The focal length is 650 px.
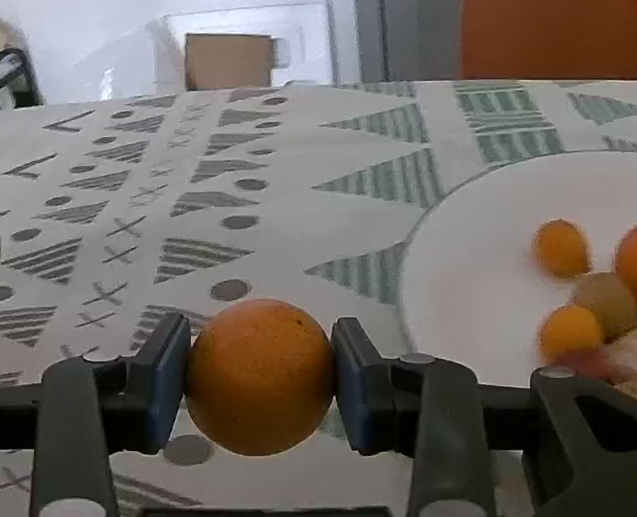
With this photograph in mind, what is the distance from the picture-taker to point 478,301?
25.3cm

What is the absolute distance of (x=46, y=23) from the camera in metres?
1.718

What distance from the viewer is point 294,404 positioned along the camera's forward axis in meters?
0.120

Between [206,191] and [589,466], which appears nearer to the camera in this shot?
[589,466]

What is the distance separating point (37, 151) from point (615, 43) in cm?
63.0

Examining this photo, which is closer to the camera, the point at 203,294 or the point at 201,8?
the point at 203,294

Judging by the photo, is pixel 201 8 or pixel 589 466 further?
pixel 201 8

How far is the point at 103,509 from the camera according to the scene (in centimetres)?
6.0

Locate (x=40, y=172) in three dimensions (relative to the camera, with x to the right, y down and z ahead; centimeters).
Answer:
(-19.8, -5.8, 43.0)

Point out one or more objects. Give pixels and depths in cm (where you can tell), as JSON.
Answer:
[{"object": "small red fruit", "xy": [583, 361]}, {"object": "white plate", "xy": [463, 267], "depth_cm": 26.0}, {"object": "plain orange", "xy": [259, 376], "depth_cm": 11.9}]

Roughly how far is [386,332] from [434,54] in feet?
5.007

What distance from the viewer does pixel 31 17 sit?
1.711 metres

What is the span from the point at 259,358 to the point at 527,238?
19.6 centimetres

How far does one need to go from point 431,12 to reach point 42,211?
144.1cm

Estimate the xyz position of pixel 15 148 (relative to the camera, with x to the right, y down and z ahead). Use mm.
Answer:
(-243, -84, 476)

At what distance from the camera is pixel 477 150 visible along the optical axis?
38.8cm

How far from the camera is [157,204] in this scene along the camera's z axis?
0.360 metres

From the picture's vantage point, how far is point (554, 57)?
25.89 inches
